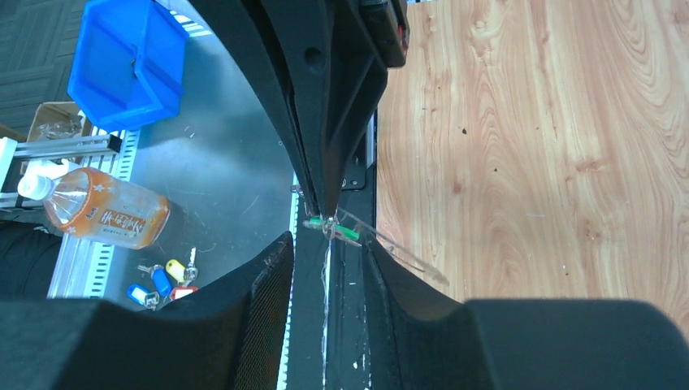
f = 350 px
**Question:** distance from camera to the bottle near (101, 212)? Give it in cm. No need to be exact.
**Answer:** 48 centimeters

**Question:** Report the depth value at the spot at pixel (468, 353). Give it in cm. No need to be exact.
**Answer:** 4 centimeters

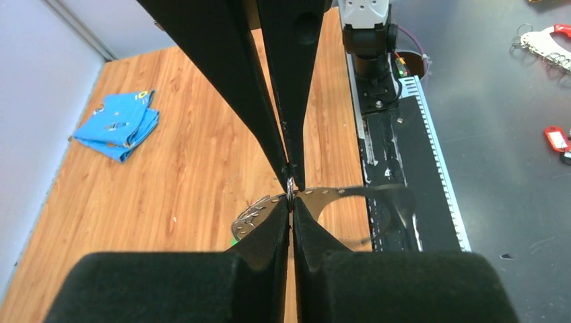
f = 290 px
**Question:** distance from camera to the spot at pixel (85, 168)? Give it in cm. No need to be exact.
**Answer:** 68 centimeters

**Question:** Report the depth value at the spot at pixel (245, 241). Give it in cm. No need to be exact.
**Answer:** 9 centimeters

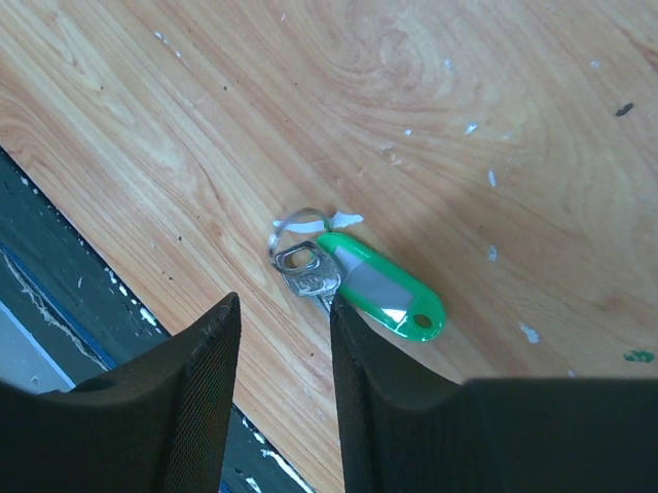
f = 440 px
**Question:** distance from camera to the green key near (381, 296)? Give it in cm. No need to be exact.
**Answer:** 14 centimeters

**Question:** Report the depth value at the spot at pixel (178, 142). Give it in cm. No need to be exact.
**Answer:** 16 centimeters

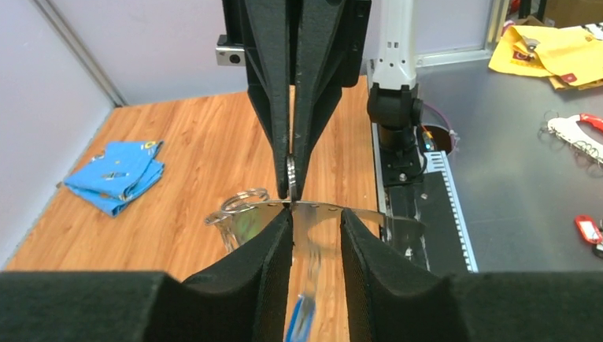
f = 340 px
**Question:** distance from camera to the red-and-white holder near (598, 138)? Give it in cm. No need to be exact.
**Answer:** 56 centimeters

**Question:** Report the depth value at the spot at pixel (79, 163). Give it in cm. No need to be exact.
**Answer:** 84 centimeters

